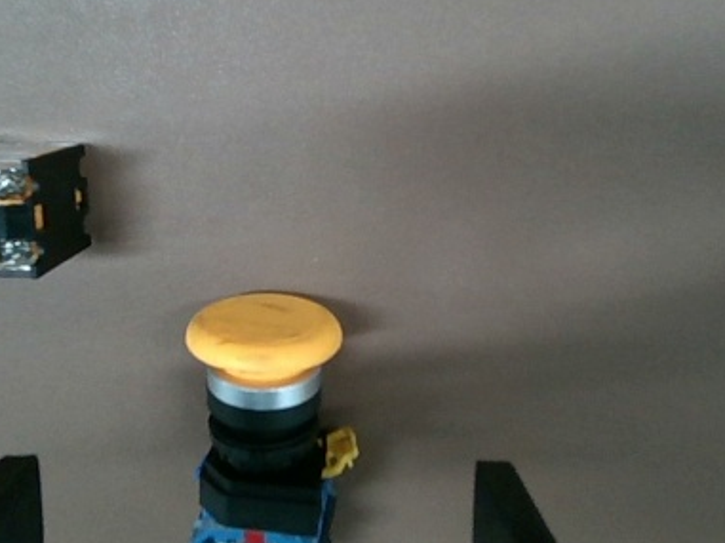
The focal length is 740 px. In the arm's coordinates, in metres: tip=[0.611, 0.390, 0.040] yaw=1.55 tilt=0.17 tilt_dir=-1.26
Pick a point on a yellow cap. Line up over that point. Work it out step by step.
Yellow cap: at (261, 340)
Where the gripper would land: (281, 441)
Error right in the picture ≈ -0.005 m
Error up in the picture ≈ 0.026 m
Picture right, in the arm's axes = (cos(yaw), sin(yaw)) = (cos(1.55), sin(1.55)) = (0.021, 1.000)
Picture up, in the arm's axes = (-sin(yaw), cos(yaw)) = (-1.000, 0.021)
Move = error right × picture right + error up × picture up = -0.005 × (0.021, 1.000) + 0.026 × (-1.000, 0.021) = (-0.026, -0.004) m
Target = tip + move = (0.611, 0.390) + (-0.026, -0.004) = (0.585, 0.386) m
Distance to move = √((-0.026)² + (-0.004)²) = 0.026 m
Lined up already (within 0.02 m)? 0.026 ≥ 0.02, so no
